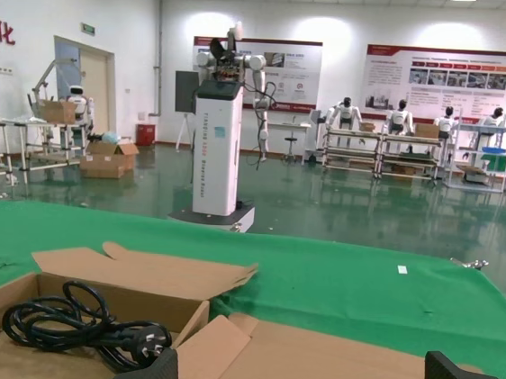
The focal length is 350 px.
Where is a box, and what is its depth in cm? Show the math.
Position in the image: (55, 112)
Edge pixels: (40, 111), (74, 113)
Size in pixels = √((74 − 40)² + (113 − 111)²) = 34 px
Real size ≈ 43.0 cm
Distance = focal length × real size / size in pixels = 350 × 43.0 / 34 = 442.6 cm
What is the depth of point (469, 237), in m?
3.417
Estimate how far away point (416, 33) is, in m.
5.985
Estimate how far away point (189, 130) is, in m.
6.953
